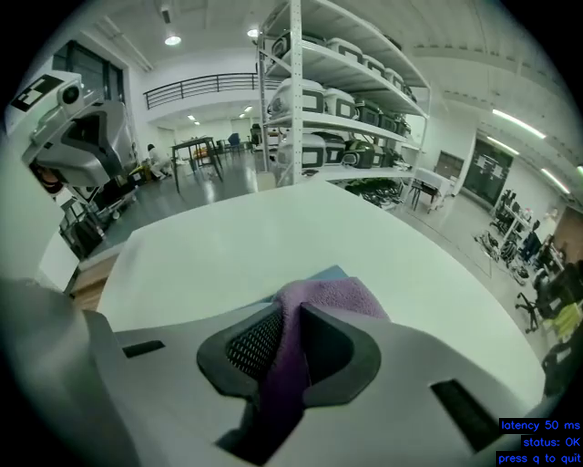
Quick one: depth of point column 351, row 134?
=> 3.08 m
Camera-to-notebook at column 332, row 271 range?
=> 0.16 m
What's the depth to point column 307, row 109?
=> 0.67 m
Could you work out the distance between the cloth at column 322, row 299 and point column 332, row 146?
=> 1.26 m
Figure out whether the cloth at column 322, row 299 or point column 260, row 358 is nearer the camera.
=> point column 260, row 358
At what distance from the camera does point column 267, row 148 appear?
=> 1.12 m
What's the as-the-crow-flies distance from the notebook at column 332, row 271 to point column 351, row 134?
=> 4.37 m
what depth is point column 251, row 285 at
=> 0.15 m
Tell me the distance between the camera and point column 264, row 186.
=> 1.14 m
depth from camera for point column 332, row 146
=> 1.01 m
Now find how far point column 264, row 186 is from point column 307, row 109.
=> 0.67 m
